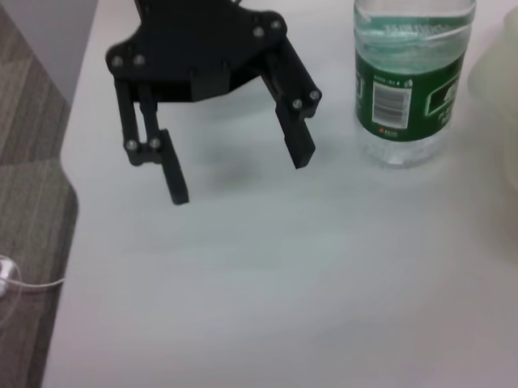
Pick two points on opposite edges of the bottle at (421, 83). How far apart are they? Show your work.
Real span ≈ 5.4 cm
Edges: (356, 83), (457, 83)
Apparent span = 457 - 356 = 101 px
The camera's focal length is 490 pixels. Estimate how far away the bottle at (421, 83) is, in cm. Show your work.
Depth = focal length × real span / apparent span = 490 × 5.4 / 101 = 26.2 cm
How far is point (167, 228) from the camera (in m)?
0.321
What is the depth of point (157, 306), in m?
0.289
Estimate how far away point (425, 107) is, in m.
0.273
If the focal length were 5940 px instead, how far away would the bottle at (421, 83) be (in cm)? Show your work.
Depth = focal length × real span / apparent span = 5940 × 5.4 / 101 = 317.6 cm
